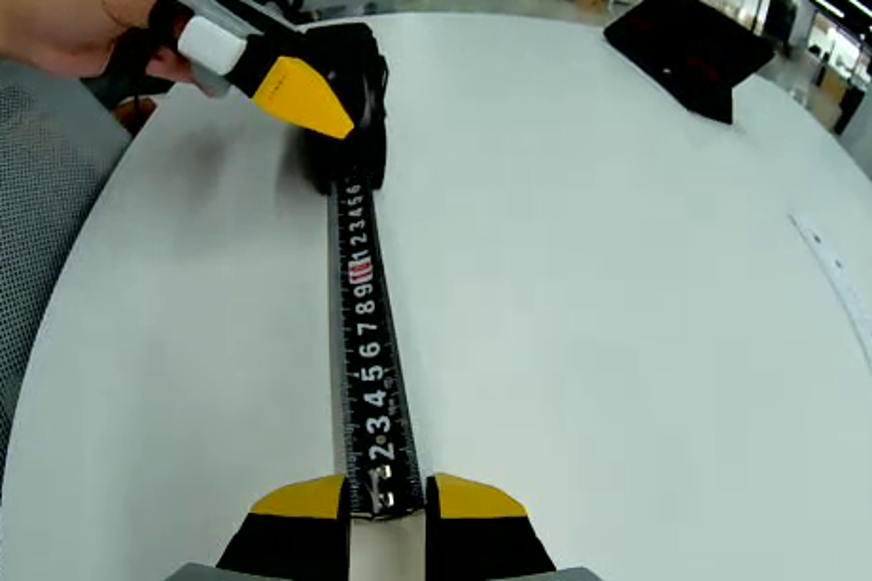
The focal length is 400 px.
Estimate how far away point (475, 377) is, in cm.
15.3
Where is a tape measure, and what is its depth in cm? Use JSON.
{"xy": [377, 430], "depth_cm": 13.0}
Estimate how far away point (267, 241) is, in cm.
20.2
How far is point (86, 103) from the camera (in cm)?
26.1
